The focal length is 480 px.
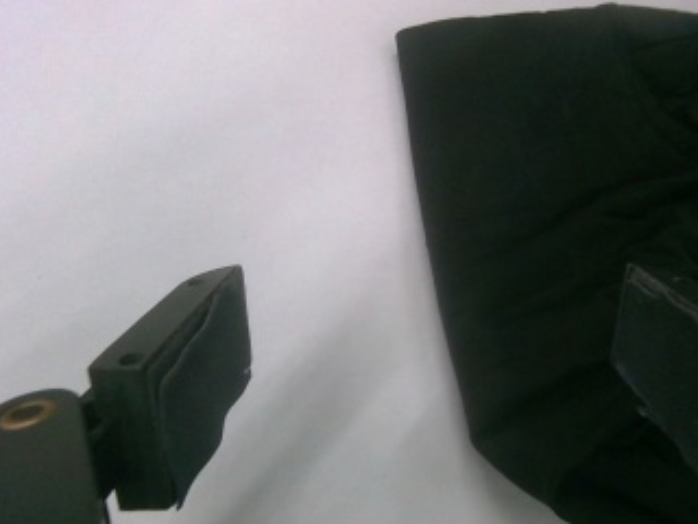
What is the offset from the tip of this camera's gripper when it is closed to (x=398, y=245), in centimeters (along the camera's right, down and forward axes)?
(0.0, -1.4, 6.3)

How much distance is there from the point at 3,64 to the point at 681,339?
23.9 cm

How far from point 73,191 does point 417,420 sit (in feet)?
0.460

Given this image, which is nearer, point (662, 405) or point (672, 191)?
point (662, 405)

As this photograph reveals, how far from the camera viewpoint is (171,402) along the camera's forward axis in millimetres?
68

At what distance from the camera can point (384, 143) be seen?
0.651 ft

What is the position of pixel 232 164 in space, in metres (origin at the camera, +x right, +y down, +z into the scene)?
(-0.044, -0.037, 0.184)

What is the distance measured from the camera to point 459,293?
165 mm

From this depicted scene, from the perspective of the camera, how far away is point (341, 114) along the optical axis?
0.667ft

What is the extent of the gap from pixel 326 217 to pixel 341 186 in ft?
0.051

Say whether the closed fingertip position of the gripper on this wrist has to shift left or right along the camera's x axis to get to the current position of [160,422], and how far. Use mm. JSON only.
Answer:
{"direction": "left", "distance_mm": 43}

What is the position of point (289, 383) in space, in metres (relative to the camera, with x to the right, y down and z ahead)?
(-0.018, 0.037, 0.148)

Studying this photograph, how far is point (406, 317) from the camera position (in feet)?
0.532

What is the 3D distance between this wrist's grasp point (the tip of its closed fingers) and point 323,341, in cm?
5.3

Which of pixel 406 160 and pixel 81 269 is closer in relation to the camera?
pixel 81 269

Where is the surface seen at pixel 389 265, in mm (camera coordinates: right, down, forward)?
(15, 1, 171)

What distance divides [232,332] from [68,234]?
0.339 ft

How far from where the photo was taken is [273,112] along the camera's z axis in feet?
0.652

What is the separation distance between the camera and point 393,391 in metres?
0.150

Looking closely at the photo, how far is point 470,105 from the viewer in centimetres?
20.0

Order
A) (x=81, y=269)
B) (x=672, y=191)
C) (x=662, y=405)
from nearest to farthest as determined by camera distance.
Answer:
1. (x=662, y=405)
2. (x=81, y=269)
3. (x=672, y=191)

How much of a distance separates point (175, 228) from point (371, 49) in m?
0.128

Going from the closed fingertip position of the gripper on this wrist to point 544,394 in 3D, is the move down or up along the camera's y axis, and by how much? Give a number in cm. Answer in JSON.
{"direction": "down", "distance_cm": 3.3}

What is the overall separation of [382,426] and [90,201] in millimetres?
124

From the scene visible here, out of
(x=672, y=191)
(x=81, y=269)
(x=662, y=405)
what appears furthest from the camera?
(x=672, y=191)

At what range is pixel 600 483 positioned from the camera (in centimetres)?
12.3

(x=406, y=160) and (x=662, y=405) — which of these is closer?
(x=662, y=405)
